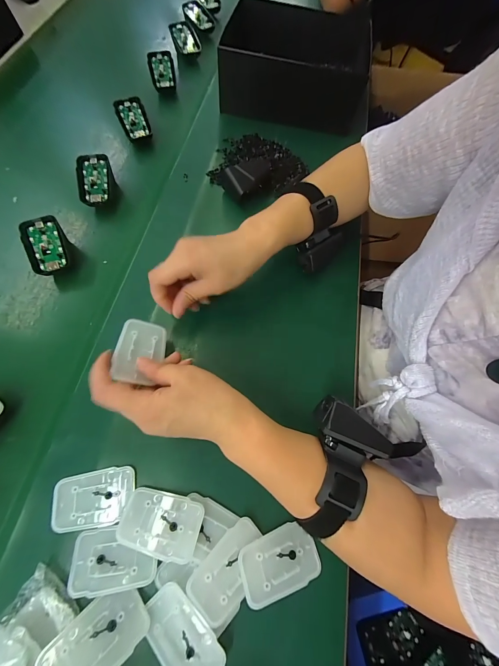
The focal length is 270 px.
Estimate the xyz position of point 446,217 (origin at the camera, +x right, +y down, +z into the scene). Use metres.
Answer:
(0.169, -0.099, 0.228)

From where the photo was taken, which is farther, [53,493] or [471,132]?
[53,493]

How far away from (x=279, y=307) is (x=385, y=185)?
178 mm

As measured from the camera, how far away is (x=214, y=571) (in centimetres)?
22.6

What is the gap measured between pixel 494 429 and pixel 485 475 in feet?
0.116

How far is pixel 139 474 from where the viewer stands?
26.2cm

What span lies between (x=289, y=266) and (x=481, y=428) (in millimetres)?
242

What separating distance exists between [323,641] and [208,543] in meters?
0.136

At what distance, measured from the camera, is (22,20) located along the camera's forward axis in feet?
1.969

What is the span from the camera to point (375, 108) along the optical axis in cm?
72.9

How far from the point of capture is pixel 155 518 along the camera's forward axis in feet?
0.793

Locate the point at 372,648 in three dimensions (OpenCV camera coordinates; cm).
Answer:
(15.5, 39.7, 34.6)

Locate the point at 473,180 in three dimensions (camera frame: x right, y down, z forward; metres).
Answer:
(0.172, -0.118, 0.203)

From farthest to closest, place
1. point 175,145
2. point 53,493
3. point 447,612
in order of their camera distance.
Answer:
point 175,145, point 53,493, point 447,612

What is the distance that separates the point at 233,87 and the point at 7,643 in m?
0.680

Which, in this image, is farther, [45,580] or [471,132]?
[45,580]

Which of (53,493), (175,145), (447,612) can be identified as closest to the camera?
(447,612)

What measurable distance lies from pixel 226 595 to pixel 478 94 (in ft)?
1.416

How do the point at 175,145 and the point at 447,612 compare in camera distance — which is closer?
the point at 447,612

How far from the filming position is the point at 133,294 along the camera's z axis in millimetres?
534

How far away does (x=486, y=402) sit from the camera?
181mm

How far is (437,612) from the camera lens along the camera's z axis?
19.4cm

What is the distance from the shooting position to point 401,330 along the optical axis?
0.264 m
